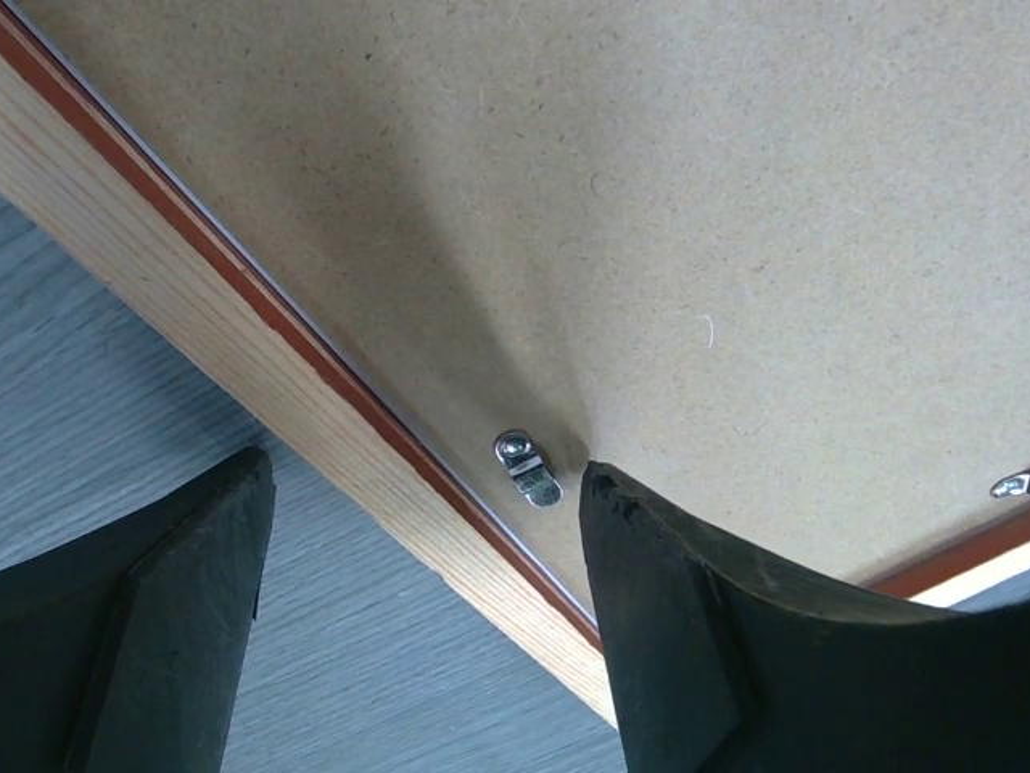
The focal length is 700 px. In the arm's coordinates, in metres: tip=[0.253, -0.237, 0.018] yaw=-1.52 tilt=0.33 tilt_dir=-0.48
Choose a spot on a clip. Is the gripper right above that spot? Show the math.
Clip: at (527, 469)
Spot straight below the gripper: (421, 473)
Offset right in the image ≈ 0.025 m
Offset up in the image ≈ -0.003 m
Image right, in the arm's axes = (cos(yaw), sin(yaw)) = (cos(-1.52), sin(-1.52)) = (0.051, -0.999)
Image up, in the arm's axes = (-sin(yaw), cos(yaw)) = (0.999, 0.051)
Move = offset right × image right + offset up × image up = 0.025 × (0.051, -0.999) + (-0.003) × (0.999, 0.051) = (-0.002, -0.025) m
New position = tip + move = (0.253, -0.237) + (-0.002, -0.025) = (0.251, -0.262) m
Length of the move = √((-0.002)² + (-0.025)²) = 0.025 m
Lined up (within 0.02 m)? 0.025 ≥ 0.02, so no
